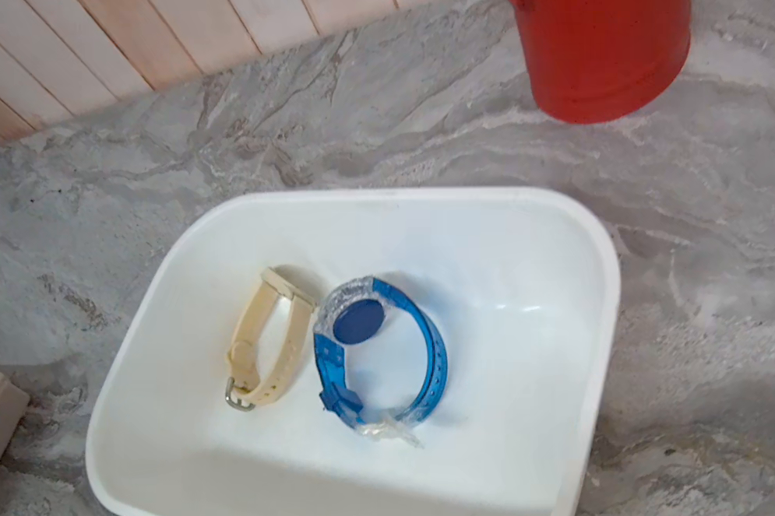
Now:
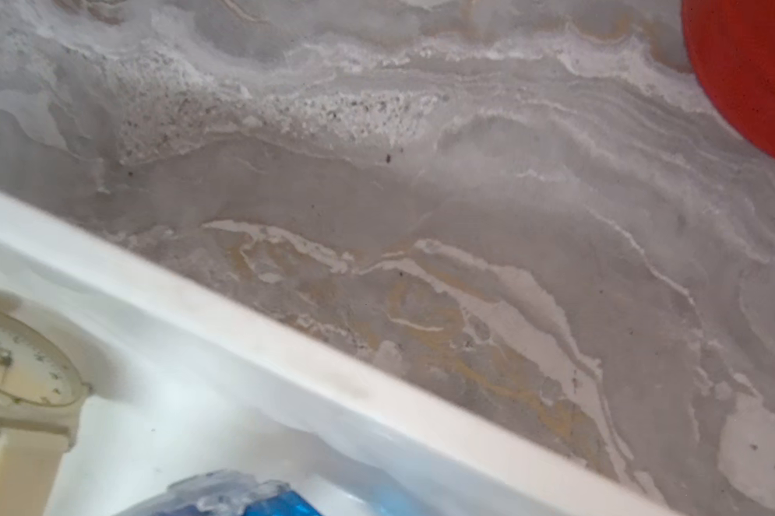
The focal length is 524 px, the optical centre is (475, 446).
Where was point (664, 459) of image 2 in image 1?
hidden
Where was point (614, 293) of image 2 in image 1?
hidden
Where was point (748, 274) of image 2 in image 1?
[574, 169]
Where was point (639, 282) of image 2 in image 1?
hidden
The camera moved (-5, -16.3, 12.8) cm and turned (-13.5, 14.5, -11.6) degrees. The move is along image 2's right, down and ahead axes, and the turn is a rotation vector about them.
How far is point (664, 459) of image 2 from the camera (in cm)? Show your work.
Same point in image 1: hidden, so can't triangulate
Depth by eye ≈ 12.8 cm
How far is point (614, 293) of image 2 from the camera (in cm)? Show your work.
Same point in image 1: hidden, so can't triangulate
Depth by eye ≈ 13.5 cm
